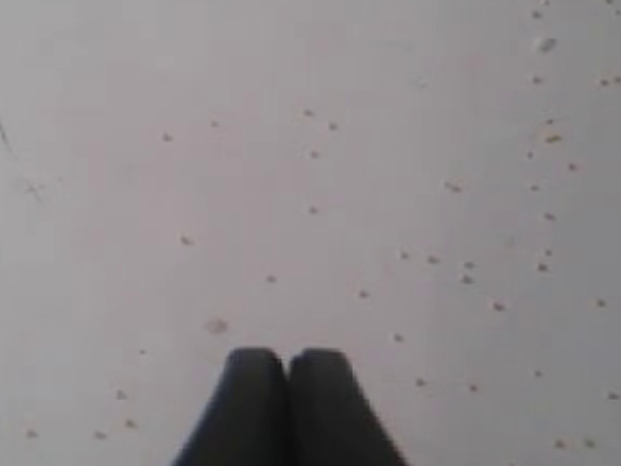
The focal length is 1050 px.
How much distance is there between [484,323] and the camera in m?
0.270

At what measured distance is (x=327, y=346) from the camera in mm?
264

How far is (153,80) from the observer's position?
26.3 cm

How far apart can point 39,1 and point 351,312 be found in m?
0.111

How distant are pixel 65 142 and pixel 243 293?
5.8cm

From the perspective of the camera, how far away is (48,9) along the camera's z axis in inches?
10.27

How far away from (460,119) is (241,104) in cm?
5.7

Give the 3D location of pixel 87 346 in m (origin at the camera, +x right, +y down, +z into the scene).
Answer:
(-0.054, 0.027, 0.257)

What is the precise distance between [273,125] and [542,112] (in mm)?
70

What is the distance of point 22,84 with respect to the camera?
25.9cm

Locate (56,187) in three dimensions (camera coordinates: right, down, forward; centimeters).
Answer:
(-6.2, -1.1, 25.8)

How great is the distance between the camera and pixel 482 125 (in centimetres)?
27.3

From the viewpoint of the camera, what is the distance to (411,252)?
269 millimetres

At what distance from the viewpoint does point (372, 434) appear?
98 millimetres

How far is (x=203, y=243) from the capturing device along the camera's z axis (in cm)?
26.2

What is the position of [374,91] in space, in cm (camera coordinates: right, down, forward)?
(1.7, -3.6, 27.0)

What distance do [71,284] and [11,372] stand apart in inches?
0.97

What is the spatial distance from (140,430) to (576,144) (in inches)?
5.18
